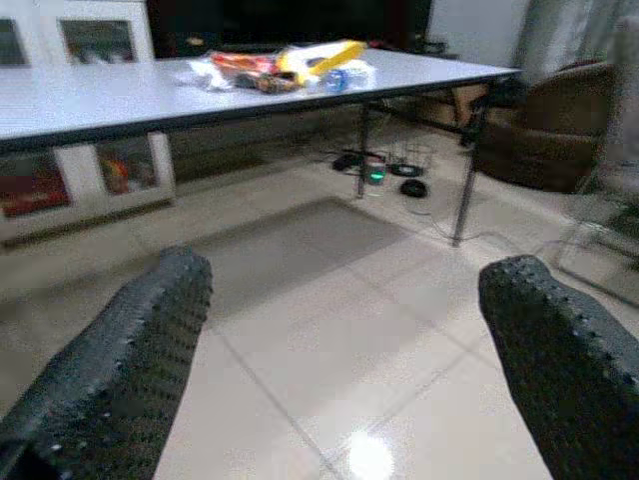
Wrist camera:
Is pixel column 421, row 404 nearer the camera than pixel column 402, row 310 is?
Answer: Yes
Is pixel column 175, row 125 nearer the camera than pixel column 194, row 299 is?
Answer: No
Is pixel column 626, row 161 nearer the camera than pixel column 160, row 115 is?
Answer: No
How far away does pixel column 101, row 67 sit from the point where this was shot (cm)?
Answer: 105
